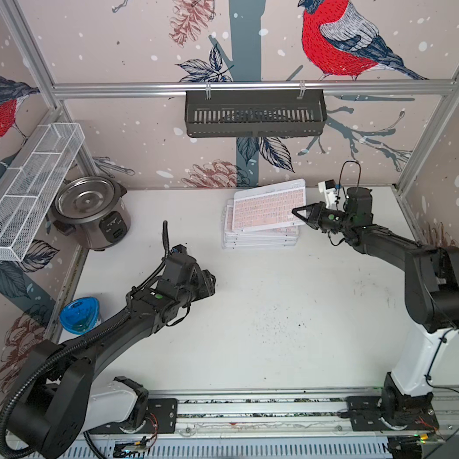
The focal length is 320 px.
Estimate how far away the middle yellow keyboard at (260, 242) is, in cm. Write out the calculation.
Edge pixels: (222, 245), (297, 240)
True span ~ 24.8 cm
Span in the image = sqrt((297 - 222)**2 + (245 - 240)**2) = 75 px
Distance = focal length * true span / span in the image = 320 * 24.8 / 75 = 105.8 cm
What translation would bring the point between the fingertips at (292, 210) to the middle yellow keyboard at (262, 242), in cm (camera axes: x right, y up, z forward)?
-8.0, -10.5, 11.3
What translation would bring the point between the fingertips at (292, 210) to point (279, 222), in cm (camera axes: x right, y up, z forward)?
-3.6, -3.7, 1.8
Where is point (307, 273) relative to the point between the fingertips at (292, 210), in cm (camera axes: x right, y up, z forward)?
5.7, -19.9, 5.6
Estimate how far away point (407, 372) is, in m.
0.63
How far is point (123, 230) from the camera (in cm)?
102.2
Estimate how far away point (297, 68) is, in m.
0.94
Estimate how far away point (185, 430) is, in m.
0.73
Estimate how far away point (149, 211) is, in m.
1.16
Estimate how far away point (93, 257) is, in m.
1.05
